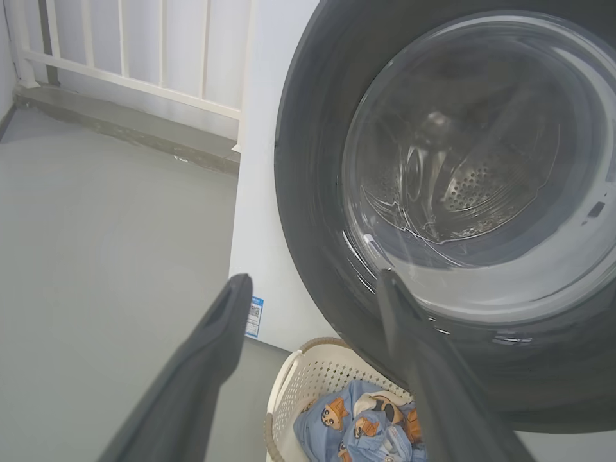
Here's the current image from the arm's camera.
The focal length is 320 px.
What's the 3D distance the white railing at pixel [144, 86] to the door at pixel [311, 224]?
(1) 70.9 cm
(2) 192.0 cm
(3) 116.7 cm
3
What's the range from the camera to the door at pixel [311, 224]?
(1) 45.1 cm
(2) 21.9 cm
1
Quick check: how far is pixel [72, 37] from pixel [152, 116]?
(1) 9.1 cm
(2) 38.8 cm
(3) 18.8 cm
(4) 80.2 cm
2
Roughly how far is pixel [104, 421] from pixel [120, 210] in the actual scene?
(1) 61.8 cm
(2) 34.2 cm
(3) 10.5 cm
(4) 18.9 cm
1
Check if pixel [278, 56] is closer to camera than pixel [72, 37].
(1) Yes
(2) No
1
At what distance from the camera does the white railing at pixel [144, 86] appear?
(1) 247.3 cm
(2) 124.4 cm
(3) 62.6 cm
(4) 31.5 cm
2
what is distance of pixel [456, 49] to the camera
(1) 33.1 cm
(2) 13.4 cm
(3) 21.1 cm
1
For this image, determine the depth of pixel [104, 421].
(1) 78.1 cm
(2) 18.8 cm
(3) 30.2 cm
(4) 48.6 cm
4
